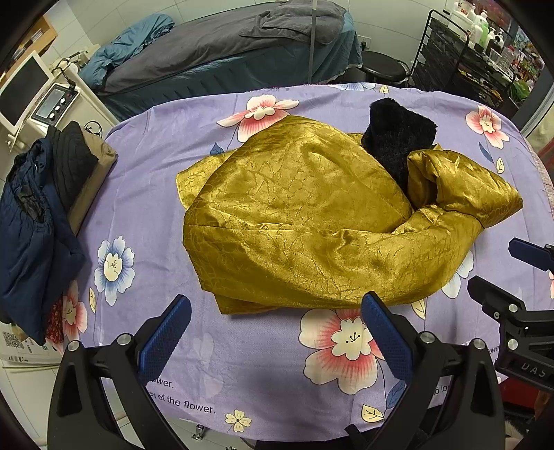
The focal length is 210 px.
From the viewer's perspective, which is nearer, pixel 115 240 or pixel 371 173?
pixel 371 173

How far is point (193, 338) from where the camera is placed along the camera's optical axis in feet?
0.910

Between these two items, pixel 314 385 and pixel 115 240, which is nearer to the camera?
pixel 314 385

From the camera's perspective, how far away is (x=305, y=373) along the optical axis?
25.0 centimetres

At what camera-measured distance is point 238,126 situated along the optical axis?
38.1 cm

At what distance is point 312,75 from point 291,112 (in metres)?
0.594

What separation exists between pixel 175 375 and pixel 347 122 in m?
0.552

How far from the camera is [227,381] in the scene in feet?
0.831

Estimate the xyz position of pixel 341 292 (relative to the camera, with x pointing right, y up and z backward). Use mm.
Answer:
(53, -47, -161)

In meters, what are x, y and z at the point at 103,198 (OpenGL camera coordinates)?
(-0.418, 0.086, -0.385)

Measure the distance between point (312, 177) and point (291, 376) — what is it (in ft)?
0.859

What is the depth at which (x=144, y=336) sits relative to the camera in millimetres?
68

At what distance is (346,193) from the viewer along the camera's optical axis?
0.683ft

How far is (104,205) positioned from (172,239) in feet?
0.813

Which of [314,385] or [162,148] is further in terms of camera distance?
[162,148]

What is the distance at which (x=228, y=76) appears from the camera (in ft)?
2.432

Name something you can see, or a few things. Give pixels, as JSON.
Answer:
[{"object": "gold garment", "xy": [311, 225]}, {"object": "counter", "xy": [172, 180]}]

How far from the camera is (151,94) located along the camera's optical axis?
859 mm
